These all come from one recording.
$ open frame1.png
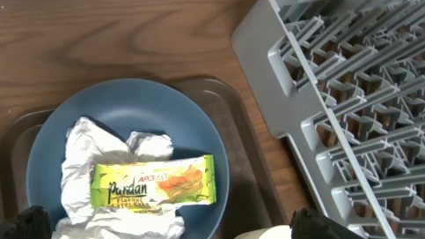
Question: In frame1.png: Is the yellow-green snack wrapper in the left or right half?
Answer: left

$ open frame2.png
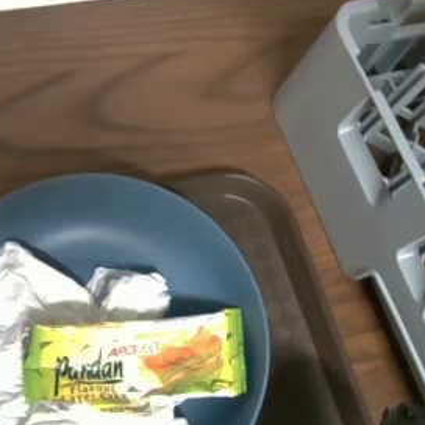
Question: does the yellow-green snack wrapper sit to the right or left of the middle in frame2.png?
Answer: left

